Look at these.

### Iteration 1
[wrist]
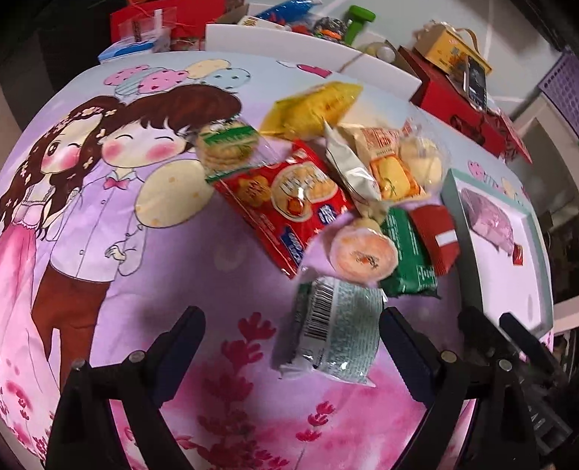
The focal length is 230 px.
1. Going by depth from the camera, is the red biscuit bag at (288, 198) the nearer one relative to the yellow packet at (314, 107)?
Yes
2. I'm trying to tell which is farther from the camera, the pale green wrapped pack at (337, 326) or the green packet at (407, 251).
The green packet
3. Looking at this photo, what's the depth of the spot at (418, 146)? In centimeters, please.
18.4 cm

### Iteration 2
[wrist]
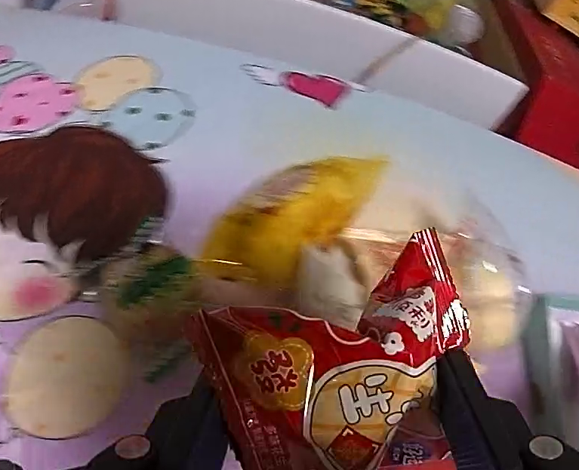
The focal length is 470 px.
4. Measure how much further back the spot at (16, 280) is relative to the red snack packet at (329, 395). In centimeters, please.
11.2 cm

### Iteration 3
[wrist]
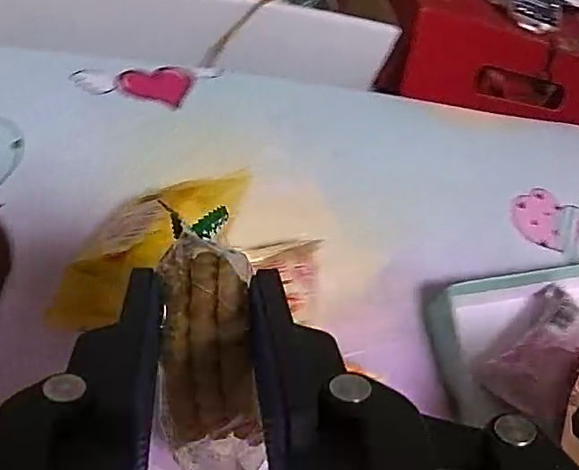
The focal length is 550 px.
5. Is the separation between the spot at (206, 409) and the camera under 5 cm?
No
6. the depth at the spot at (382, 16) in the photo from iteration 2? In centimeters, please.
50.4 cm
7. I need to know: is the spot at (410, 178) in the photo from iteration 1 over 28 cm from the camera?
No

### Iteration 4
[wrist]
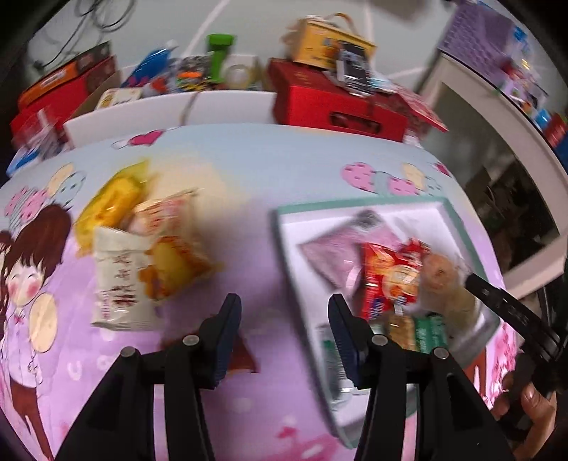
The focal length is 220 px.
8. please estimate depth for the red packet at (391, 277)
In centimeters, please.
17.2 cm
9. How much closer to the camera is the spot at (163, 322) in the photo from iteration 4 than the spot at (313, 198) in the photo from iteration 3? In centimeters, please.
20.8 cm
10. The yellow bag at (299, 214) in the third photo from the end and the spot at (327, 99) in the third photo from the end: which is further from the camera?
The spot at (327, 99) in the third photo from the end
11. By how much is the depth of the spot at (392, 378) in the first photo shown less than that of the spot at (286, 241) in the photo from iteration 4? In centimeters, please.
7.8 cm
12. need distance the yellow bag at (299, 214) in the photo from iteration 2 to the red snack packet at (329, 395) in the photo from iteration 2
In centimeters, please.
14.0 cm
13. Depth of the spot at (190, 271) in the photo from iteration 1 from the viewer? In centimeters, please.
14.0 cm
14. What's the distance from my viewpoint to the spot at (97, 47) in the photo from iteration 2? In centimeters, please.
32.6 cm
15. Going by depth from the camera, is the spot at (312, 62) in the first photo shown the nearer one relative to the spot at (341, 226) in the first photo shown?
No
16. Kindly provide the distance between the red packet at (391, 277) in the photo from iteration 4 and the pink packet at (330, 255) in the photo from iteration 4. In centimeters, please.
5.8 cm
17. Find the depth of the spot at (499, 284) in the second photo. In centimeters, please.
23.8 cm
